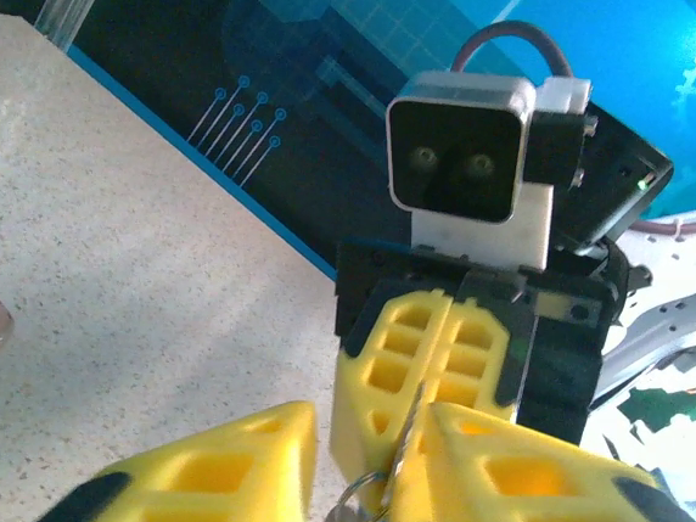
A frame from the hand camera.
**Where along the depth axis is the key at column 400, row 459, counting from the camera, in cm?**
Close to 10.9 cm.

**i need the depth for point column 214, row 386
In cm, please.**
The camera is 42.5 cm from point column 214, row 386.

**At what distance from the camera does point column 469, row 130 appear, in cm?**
Its depth is about 14.0 cm.

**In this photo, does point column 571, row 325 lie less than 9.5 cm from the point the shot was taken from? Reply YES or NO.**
NO

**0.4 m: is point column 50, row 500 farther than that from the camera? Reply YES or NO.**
NO

